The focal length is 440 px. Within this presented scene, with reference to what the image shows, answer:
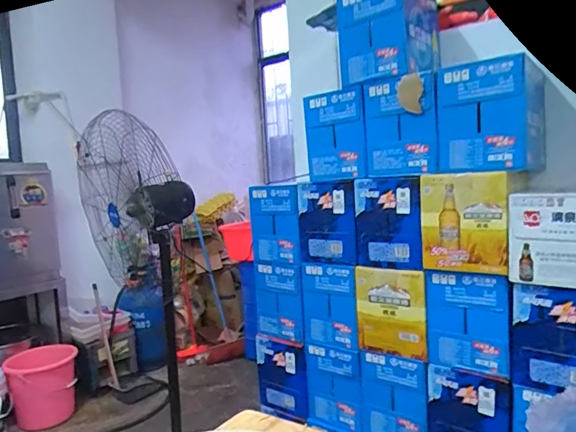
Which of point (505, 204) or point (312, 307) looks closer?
point (505, 204)

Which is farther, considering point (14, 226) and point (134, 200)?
point (14, 226)

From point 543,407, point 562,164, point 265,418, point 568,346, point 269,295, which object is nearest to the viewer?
point 543,407

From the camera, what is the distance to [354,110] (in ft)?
4.58

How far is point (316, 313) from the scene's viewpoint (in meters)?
1.59

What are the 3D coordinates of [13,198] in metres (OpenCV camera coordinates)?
(-1.459, -0.091, 2.359)

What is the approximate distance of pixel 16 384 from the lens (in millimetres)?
2203

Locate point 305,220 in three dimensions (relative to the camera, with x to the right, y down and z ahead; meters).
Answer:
(0.059, 0.015, 1.545)

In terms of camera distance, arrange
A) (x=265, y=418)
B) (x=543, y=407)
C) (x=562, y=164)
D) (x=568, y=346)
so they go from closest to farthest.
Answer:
(x=543, y=407) < (x=265, y=418) < (x=568, y=346) < (x=562, y=164)

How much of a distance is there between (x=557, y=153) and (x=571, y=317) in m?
0.54

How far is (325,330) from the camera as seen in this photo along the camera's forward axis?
5.161ft

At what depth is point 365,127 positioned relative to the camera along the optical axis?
138.5 centimetres

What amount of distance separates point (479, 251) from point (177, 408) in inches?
74.90

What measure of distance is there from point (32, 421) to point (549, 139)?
2.68 m

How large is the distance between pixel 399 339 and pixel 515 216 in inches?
20.07

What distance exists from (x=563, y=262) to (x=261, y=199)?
973 mm

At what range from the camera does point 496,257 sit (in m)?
1.18

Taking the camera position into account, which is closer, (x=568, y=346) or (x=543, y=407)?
(x=543, y=407)

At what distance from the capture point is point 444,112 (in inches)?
48.65

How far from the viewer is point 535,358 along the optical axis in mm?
1167

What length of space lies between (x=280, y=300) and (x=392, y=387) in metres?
0.50

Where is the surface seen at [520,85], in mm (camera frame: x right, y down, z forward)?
(591, -332, 1130)

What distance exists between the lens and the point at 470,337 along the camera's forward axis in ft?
4.13
